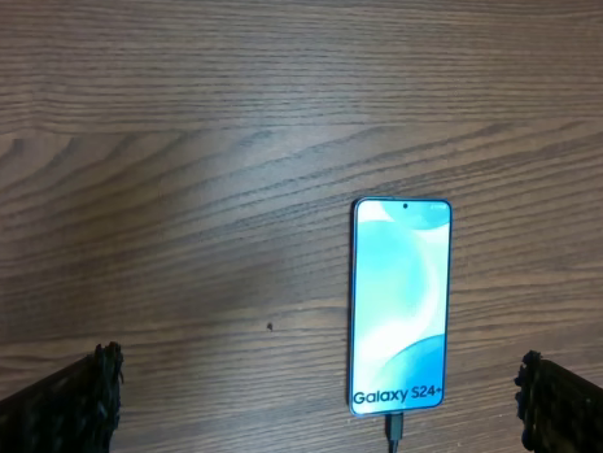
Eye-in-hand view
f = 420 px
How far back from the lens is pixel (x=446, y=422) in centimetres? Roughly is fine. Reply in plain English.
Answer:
It's 33 cm away.
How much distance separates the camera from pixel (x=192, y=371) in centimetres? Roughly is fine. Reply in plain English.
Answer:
It's roughly 28 cm from the lens.
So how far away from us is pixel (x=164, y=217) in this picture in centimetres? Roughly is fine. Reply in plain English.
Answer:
Depth: 27 cm.
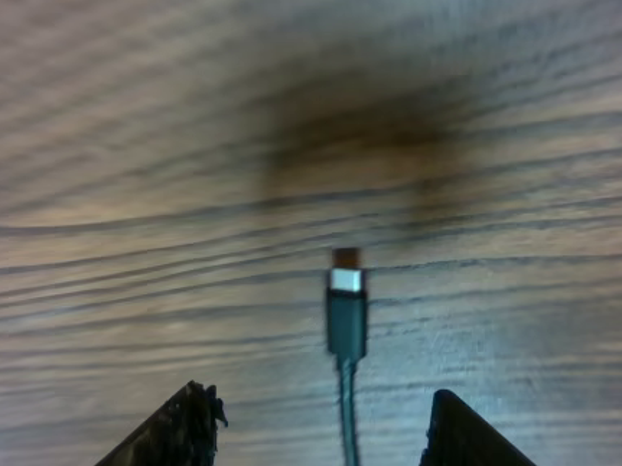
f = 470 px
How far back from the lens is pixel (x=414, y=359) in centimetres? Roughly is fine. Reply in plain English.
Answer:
It's 14 cm away.
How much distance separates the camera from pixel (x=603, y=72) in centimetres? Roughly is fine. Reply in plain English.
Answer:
It's roughly 11 cm from the lens.
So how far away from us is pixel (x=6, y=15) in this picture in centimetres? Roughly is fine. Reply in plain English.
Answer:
Depth: 13 cm.
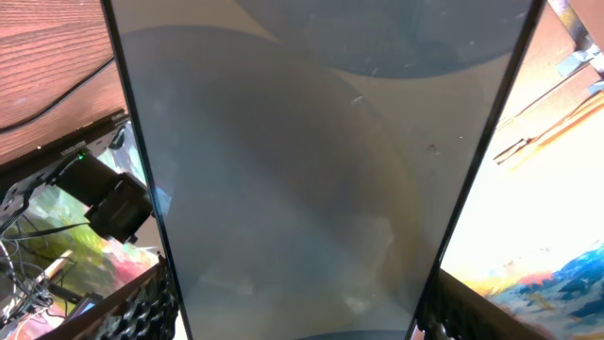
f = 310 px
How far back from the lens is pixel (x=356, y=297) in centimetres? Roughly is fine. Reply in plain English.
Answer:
It's 9 cm away.
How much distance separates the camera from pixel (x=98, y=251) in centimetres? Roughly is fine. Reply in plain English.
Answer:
It's roughly 119 cm from the lens.
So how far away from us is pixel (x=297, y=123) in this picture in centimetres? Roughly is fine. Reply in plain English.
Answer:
Depth: 7 cm.
